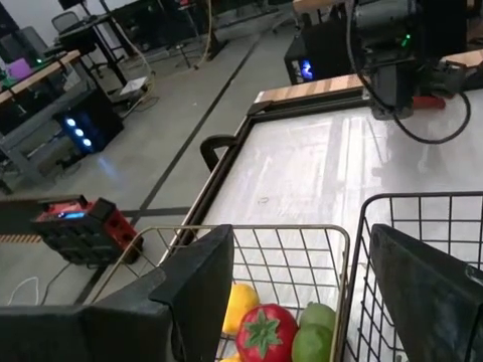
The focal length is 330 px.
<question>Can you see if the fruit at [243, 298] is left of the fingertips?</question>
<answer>Yes</answer>
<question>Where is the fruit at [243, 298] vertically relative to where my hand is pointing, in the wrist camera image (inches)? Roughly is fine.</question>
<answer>down 8</answer>
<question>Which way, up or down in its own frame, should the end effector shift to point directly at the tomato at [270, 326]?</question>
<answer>down</answer>
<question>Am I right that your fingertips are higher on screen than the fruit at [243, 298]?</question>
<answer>Yes</answer>
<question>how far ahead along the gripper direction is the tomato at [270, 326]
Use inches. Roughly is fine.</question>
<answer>7</answer>
